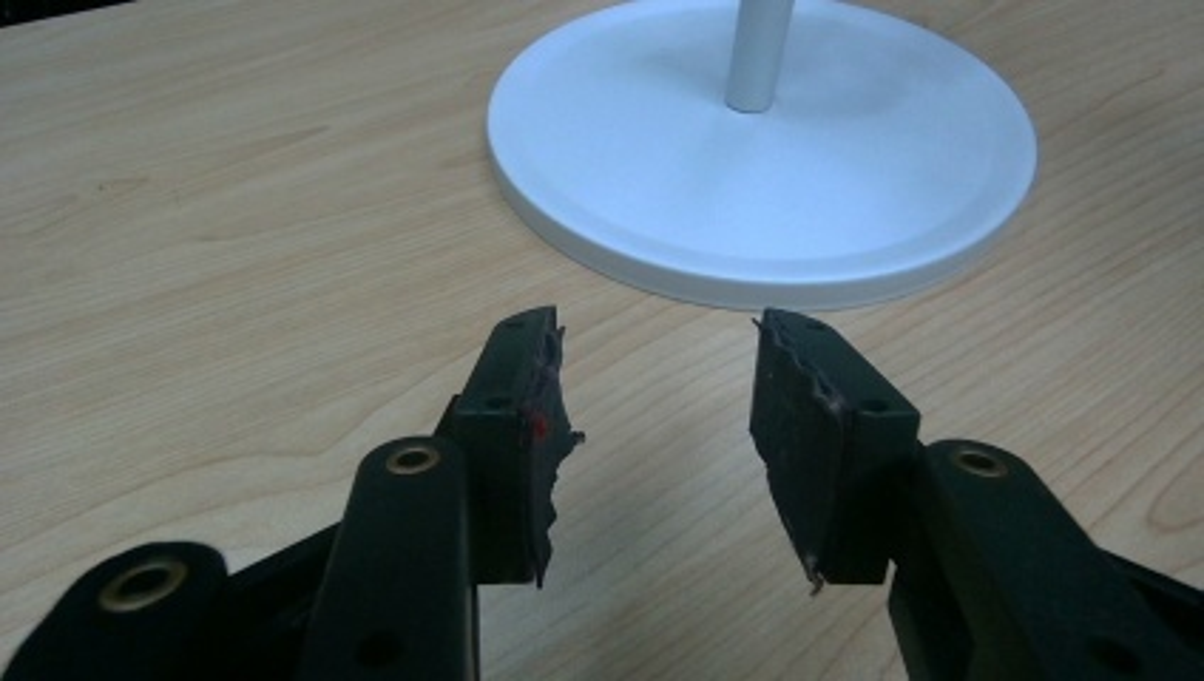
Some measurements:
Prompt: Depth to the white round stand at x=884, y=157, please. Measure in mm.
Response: 222 millimetres

